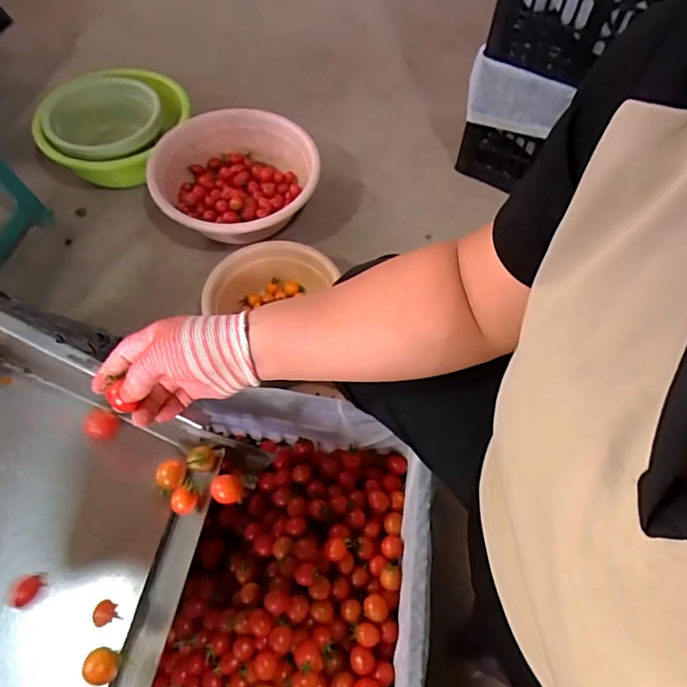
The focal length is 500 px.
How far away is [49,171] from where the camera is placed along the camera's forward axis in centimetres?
122.0

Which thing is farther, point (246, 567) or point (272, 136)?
point (272, 136)

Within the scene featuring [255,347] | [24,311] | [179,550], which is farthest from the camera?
[24,311]

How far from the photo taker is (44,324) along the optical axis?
27.72 inches

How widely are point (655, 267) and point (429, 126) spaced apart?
130.6 cm

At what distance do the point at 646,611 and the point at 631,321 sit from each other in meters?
0.122

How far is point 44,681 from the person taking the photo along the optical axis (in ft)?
1.446

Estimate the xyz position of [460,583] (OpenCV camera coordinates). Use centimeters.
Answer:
(18.2, 37.5, 78.2)

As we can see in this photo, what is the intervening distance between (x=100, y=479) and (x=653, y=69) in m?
0.566

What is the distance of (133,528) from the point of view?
0.533 meters

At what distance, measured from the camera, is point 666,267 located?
8.55 inches

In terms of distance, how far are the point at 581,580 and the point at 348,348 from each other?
0.764ft

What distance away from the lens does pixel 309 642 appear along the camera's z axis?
0.557 metres

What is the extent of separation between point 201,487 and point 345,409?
0.198m

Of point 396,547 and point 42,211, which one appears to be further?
point 42,211

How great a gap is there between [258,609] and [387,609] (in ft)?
0.492

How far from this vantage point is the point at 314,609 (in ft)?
1.907

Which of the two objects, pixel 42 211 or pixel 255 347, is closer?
pixel 255 347

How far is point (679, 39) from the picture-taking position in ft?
0.671

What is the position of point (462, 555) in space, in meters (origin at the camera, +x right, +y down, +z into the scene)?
(0.189, 0.336, 0.795)

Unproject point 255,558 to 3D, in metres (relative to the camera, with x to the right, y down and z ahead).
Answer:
(-0.110, 0.269, 0.626)

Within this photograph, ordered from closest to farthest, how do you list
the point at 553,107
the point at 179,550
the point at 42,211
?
the point at 179,550, the point at 553,107, the point at 42,211

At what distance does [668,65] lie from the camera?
20.5cm
